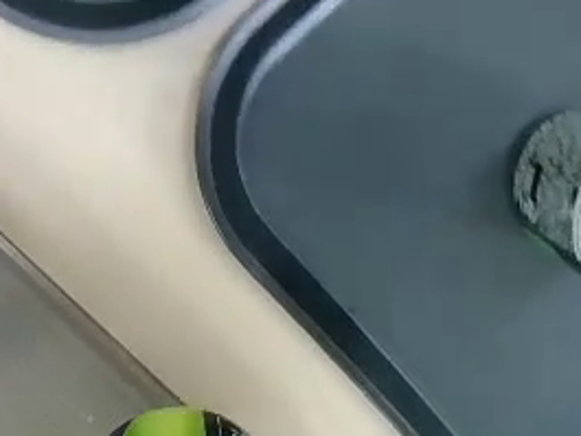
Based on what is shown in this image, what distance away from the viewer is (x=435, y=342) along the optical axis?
302mm

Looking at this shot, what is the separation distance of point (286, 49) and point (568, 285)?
14.4 cm

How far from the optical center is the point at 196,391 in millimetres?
294

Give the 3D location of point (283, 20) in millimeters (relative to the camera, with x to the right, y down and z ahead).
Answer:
(-1, -66, 263)

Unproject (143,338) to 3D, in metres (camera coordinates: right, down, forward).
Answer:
(-0.054, 0.044, 0.286)

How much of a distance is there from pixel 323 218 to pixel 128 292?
0.07 meters

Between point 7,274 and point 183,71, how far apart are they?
9.5 centimetres

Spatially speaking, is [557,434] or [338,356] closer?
[338,356]

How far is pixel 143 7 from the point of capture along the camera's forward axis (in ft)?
0.83

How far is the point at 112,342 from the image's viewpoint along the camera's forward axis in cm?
28.3

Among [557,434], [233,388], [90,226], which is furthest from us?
[557,434]

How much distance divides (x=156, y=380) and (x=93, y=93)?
109 millimetres

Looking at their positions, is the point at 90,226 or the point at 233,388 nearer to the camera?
the point at 90,226

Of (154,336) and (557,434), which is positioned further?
(557,434)

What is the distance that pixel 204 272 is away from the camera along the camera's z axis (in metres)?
0.28

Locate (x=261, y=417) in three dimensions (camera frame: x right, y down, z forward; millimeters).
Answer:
(-10, 77, 301)

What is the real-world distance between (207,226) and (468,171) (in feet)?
0.32

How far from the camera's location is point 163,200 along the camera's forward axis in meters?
0.27

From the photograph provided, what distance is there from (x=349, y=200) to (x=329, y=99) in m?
0.04

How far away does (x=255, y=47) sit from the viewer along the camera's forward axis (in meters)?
0.26

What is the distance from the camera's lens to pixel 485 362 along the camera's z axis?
308 millimetres

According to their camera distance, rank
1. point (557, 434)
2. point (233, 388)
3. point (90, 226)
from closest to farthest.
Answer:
1. point (90, 226)
2. point (233, 388)
3. point (557, 434)

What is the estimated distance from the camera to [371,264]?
0.29m
